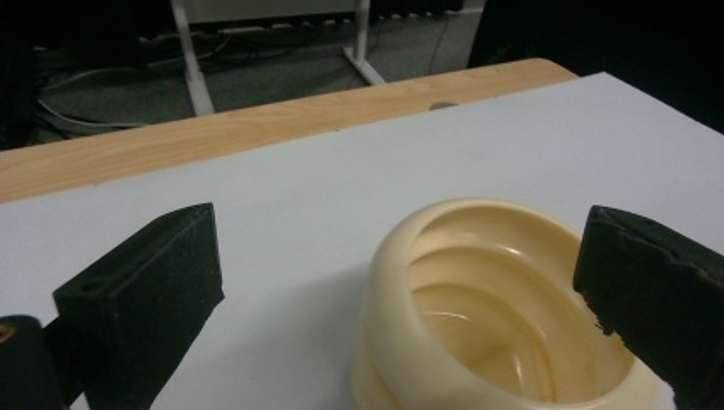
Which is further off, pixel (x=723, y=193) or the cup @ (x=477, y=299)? pixel (x=723, y=193)
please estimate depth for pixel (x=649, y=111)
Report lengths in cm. ~43.2 cm
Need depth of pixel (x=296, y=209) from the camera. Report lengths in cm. ~28.2 cm
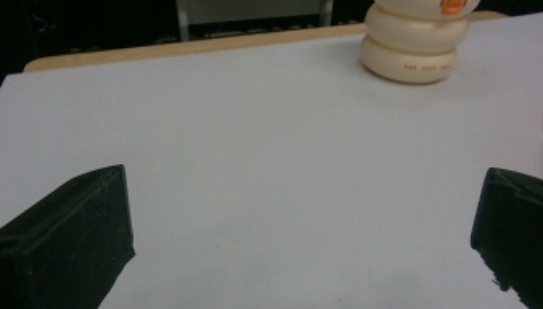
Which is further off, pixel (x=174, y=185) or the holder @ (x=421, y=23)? the holder @ (x=421, y=23)
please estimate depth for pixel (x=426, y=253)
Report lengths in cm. ~20.5 cm
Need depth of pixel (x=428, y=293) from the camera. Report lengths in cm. ~18.5 cm
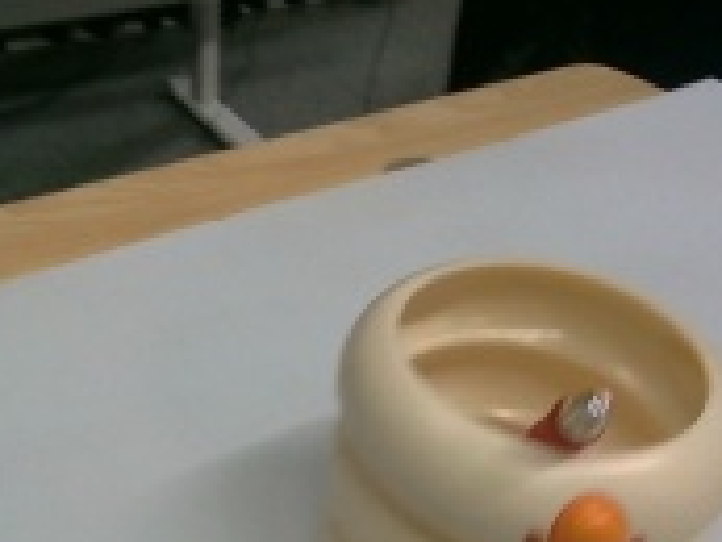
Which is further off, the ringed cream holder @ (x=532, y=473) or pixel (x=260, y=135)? pixel (x=260, y=135)
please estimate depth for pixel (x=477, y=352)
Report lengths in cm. ~29.0 cm
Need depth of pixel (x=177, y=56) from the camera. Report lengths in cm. ~224.0 cm
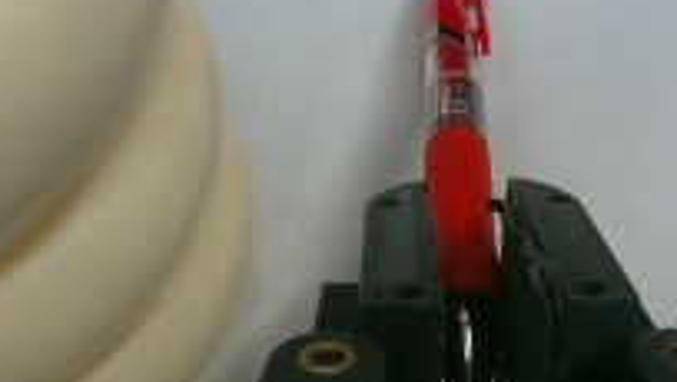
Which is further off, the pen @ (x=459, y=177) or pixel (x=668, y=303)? pixel (x=668, y=303)
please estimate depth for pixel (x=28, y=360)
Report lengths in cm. ~9.7 cm
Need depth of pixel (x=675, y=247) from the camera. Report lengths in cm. ~16.1 cm
